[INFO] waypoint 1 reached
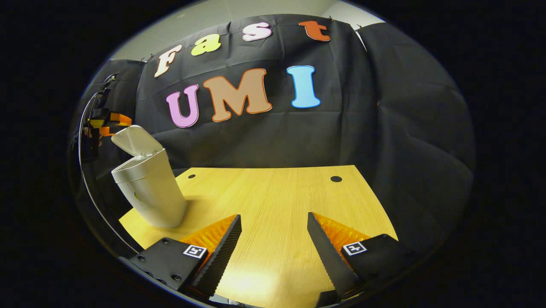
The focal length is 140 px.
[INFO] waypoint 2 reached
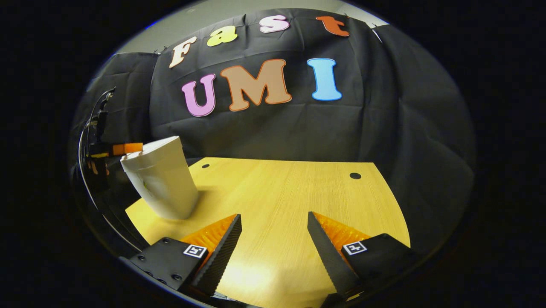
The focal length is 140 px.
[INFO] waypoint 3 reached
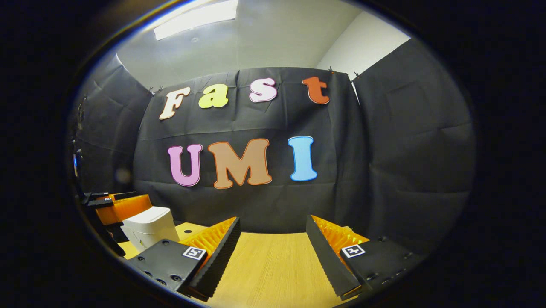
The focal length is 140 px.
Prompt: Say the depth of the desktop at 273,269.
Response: From where the picture was taken, the desktop at 273,269 is about 16.0 in away.

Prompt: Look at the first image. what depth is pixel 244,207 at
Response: The camera sees pixel 244,207 at a depth of 19.0 in.

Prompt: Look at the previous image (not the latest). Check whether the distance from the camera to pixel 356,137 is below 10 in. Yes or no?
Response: No

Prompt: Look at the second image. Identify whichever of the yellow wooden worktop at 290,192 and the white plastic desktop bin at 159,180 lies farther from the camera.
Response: Ranking the yellow wooden worktop at 290,192 and the white plastic desktop bin at 159,180 by depth, the farther comes out as the yellow wooden worktop.

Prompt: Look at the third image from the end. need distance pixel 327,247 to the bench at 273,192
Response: The segment joining pixel 327,247 and the bench at 273,192 has a length of 18.8 in.

